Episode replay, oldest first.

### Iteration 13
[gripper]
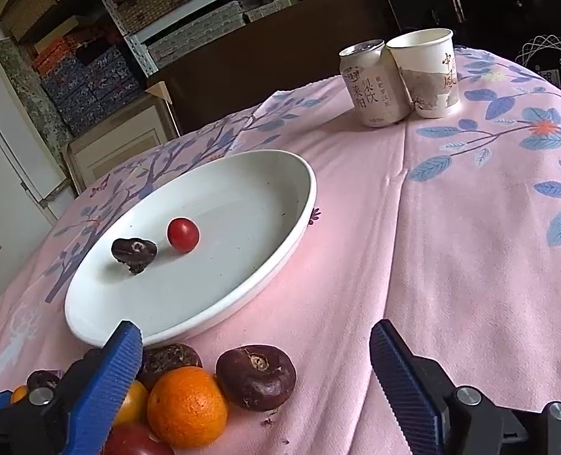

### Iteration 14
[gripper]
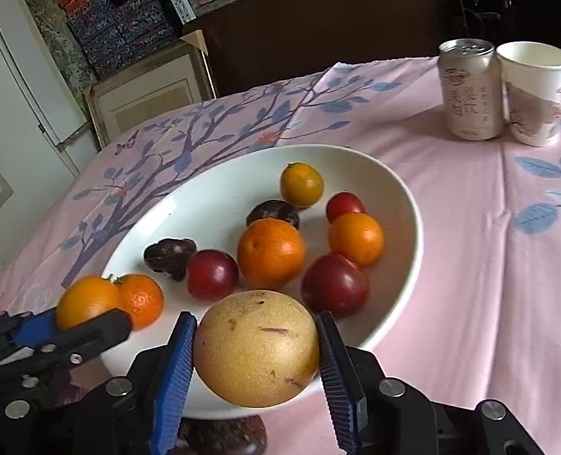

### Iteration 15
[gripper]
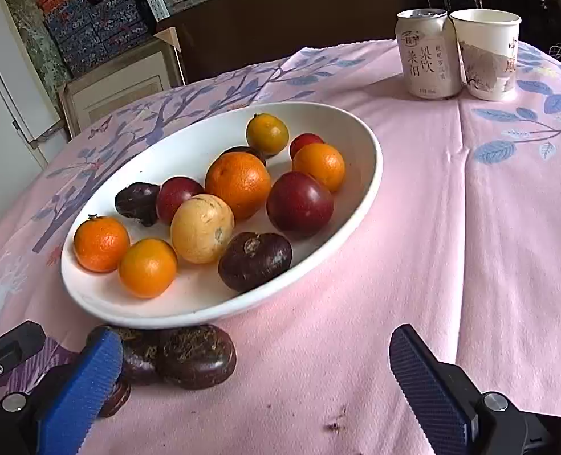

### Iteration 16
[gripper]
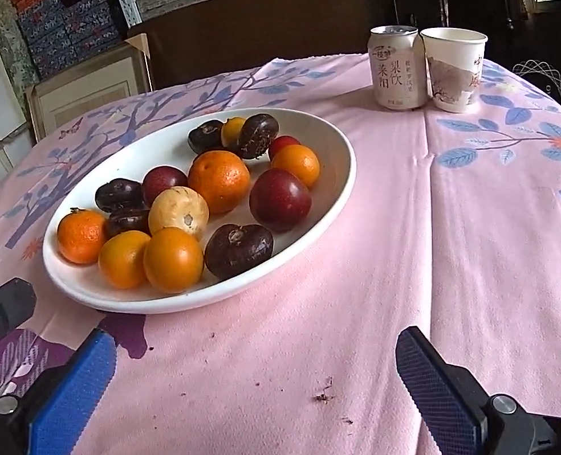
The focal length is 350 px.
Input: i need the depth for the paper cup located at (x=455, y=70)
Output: It's roughly 299 mm from the lens.
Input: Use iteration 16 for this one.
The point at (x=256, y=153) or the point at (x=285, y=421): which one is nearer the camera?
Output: The point at (x=285, y=421) is in front.
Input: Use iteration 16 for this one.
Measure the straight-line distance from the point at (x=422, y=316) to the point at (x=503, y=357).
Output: About 50 mm, straight-line.
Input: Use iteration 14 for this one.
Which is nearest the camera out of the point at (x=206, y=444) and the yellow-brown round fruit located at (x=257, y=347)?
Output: The yellow-brown round fruit located at (x=257, y=347) is closest.
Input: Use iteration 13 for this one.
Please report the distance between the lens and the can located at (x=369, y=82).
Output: Depth: 341 mm.
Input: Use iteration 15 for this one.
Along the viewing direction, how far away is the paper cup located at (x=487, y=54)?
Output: Around 256 mm.
